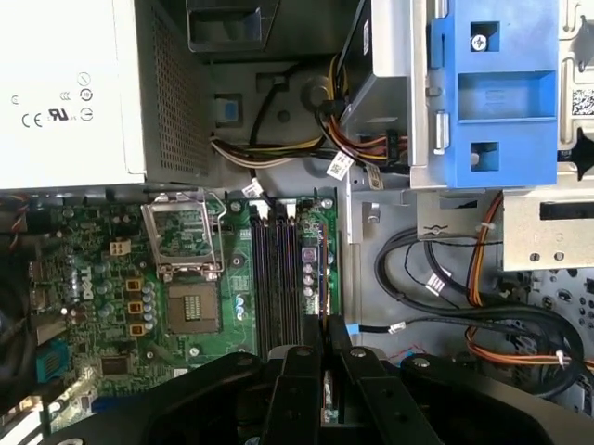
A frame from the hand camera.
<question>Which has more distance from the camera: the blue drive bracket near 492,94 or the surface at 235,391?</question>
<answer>The blue drive bracket near 492,94 is the more distant one.</answer>
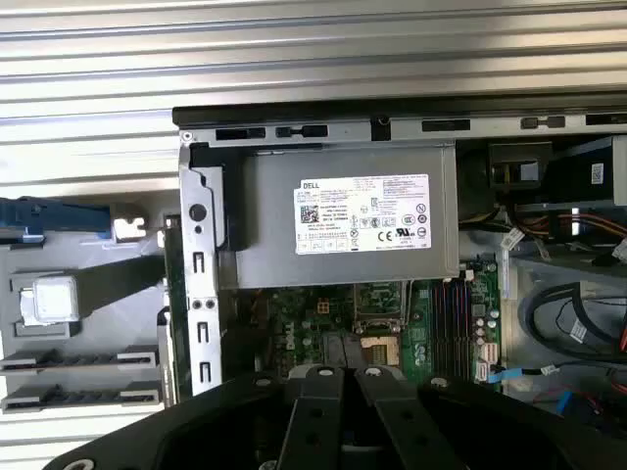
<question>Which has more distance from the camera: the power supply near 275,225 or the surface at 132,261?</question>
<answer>The surface at 132,261 is the more distant one.</answer>
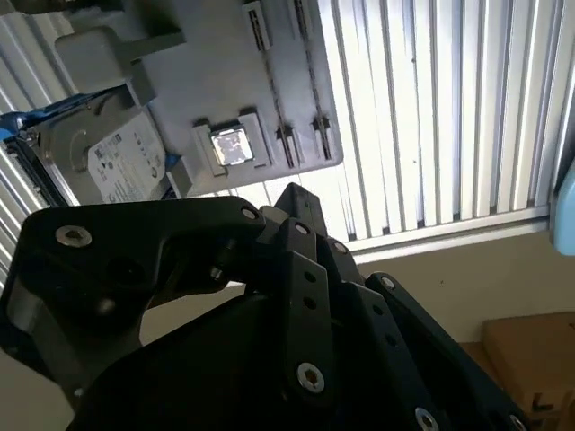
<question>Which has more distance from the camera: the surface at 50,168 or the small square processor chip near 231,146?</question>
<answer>The small square processor chip near 231,146 is the more distant one.</answer>
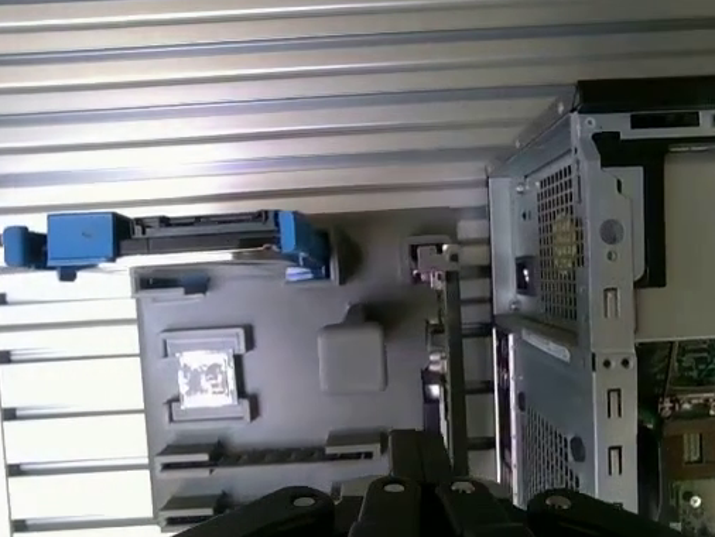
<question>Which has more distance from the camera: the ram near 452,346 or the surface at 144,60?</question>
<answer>The surface at 144,60 is the more distant one.</answer>
